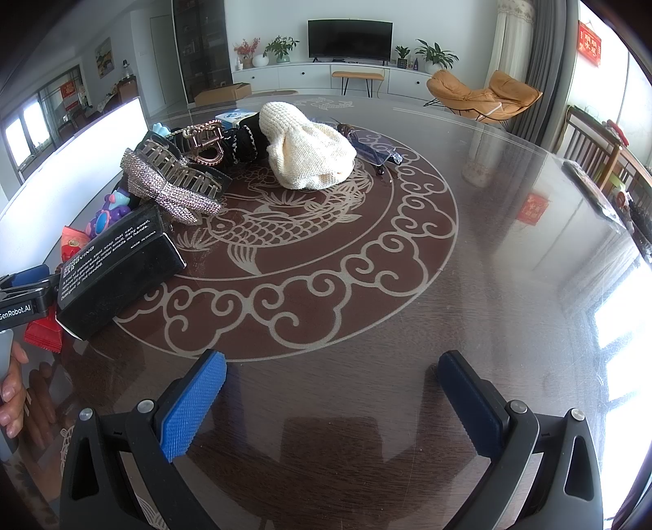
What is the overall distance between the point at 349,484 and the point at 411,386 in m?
0.054

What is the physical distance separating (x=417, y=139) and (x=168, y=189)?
284mm

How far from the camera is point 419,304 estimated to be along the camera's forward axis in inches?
5.15

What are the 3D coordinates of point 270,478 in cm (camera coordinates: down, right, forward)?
(8.5, -2.5, 8.0)

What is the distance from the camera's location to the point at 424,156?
0.783 feet

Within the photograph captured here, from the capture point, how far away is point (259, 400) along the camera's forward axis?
0.334 ft

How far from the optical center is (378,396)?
103mm

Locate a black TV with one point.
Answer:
(350, 38)

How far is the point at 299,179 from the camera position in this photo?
166 mm

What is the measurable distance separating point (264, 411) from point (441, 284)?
118mm

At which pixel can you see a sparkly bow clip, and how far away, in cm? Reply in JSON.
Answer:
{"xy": [162, 189], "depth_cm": 13.8}

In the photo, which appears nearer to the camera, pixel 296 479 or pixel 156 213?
pixel 296 479

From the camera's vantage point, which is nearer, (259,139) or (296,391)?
(296,391)

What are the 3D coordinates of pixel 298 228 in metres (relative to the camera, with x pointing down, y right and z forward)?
(-0.034, -0.021, 0.166)

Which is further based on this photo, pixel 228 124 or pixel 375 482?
pixel 228 124

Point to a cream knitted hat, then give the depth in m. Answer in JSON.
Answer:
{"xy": [309, 153], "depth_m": 0.162}

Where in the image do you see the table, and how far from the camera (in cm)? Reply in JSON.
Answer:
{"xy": [489, 285], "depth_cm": 13.8}

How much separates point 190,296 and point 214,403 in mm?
67

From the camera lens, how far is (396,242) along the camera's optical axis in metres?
0.158

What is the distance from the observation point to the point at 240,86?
205.6cm

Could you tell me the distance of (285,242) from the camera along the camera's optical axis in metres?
0.158

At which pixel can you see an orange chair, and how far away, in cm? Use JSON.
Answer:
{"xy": [484, 95], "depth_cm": 106.8}
